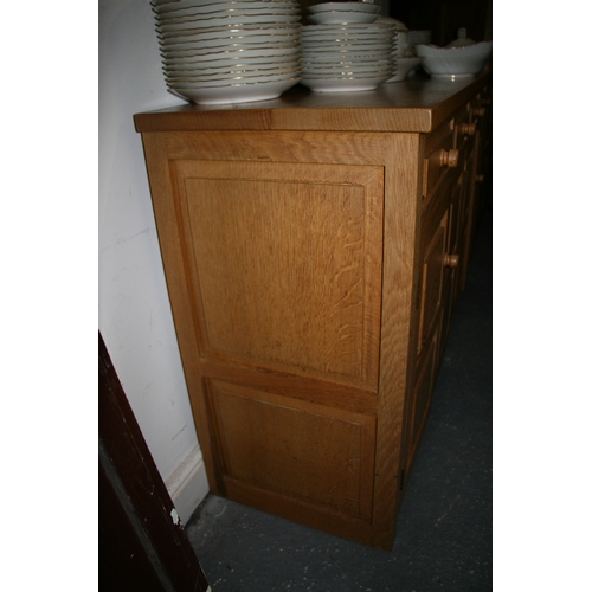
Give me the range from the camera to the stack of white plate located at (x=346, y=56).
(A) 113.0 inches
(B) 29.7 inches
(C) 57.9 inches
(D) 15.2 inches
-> C
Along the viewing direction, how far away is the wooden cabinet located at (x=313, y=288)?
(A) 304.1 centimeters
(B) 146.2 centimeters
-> B
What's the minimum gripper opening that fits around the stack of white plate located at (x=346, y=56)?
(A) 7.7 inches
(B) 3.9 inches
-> A
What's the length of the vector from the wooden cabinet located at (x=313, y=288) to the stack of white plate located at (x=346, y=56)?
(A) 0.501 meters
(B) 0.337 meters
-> A
